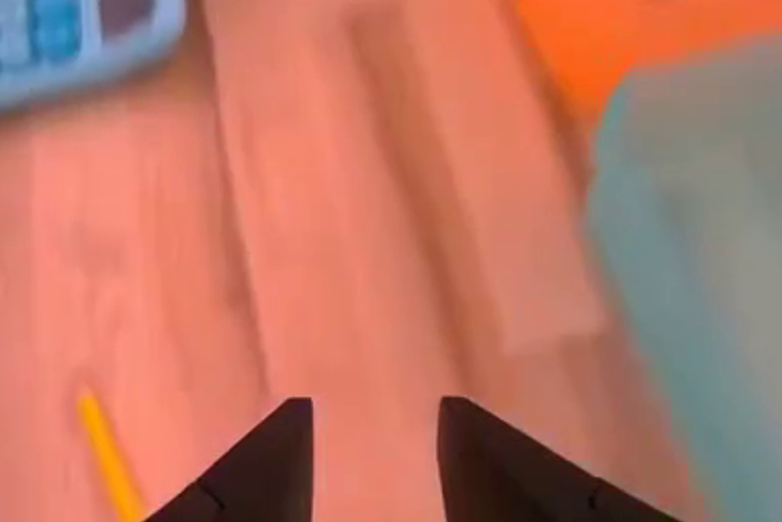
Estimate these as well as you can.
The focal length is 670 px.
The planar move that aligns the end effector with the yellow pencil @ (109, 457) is 9.7 centimetres to the left and 9.4 centimetres down.
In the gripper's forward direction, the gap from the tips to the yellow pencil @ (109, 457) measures 13.1 centimetres.
